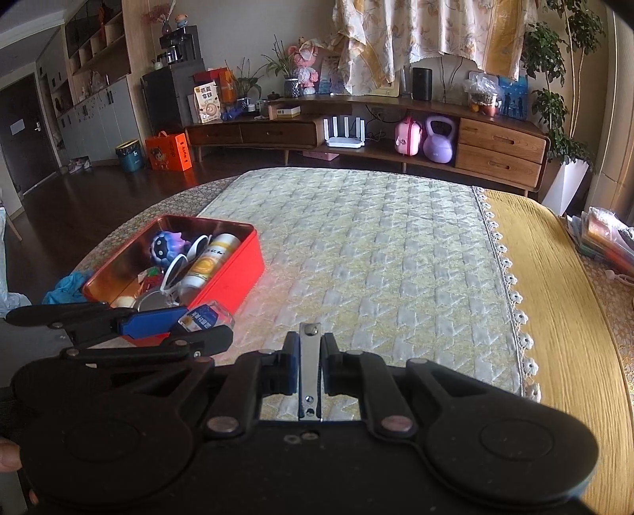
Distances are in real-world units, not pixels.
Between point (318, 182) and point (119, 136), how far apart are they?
305.7 centimetres

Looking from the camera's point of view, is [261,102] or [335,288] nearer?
[335,288]

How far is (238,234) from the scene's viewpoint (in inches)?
14.70

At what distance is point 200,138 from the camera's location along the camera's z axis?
2.053m

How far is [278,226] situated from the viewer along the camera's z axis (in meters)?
0.468

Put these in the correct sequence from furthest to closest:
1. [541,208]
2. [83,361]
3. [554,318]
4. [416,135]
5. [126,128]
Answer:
[126,128] > [416,135] > [541,208] > [554,318] > [83,361]

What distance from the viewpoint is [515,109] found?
1.242m

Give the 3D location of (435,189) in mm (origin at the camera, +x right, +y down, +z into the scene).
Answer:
(245, -160, 533)

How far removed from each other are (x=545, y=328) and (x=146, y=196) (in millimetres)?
2267

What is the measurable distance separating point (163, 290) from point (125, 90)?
2924 millimetres

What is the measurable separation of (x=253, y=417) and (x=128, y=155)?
305.8 centimetres

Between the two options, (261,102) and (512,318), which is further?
(261,102)

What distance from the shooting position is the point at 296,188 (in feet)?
1.831

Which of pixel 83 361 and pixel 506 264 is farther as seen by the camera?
pixel 506 264

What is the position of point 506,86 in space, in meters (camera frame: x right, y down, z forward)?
(1.132, -1.069, 1.180)

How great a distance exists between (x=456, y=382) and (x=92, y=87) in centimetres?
429.2

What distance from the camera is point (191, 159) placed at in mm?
2224

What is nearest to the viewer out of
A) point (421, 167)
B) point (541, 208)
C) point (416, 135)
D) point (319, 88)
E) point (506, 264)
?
point (506, 264)

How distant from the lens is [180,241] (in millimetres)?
383

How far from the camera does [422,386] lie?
0.240 feet

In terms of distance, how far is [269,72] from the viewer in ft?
5.890

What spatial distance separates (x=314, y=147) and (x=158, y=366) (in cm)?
182.2

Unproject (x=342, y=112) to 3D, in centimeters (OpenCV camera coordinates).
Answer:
(19.5, -99.0, 166.4)
